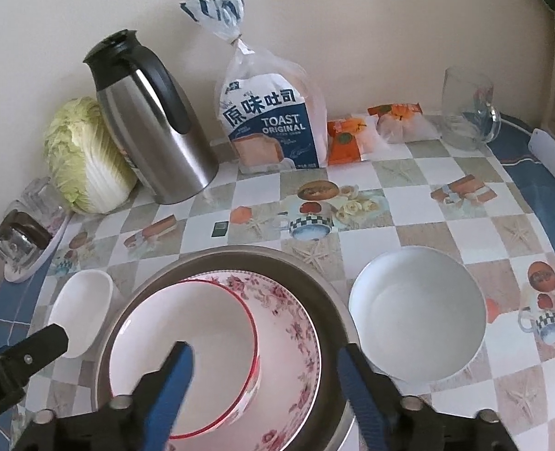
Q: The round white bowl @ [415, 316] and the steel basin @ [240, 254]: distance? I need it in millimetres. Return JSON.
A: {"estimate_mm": 170}
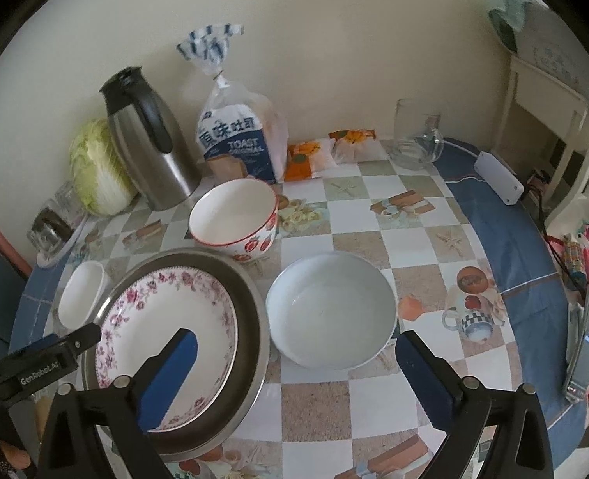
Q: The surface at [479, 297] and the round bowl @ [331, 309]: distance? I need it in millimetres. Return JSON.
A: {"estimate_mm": 194}
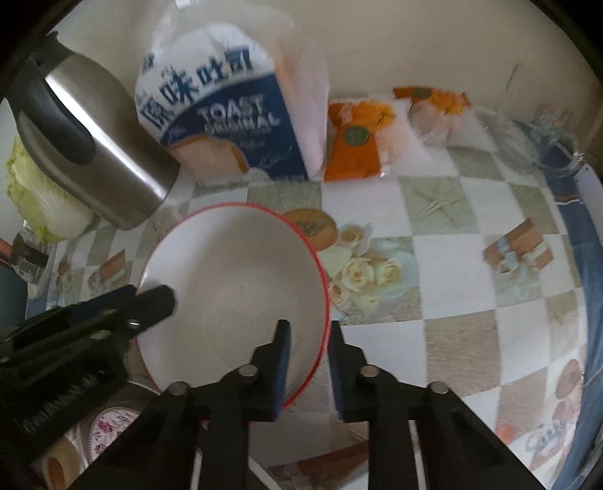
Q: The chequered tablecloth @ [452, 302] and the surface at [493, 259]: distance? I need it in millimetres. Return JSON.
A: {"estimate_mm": 57}
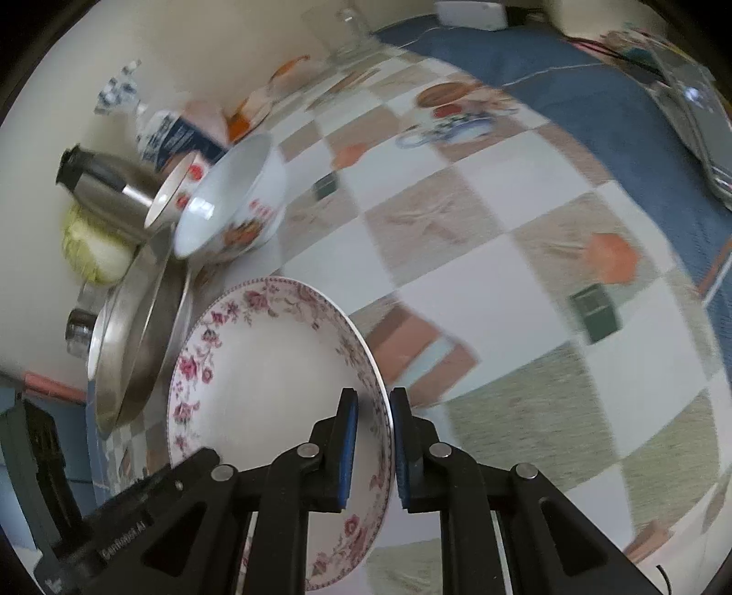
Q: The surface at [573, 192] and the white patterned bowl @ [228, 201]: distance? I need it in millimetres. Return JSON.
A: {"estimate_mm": 266}
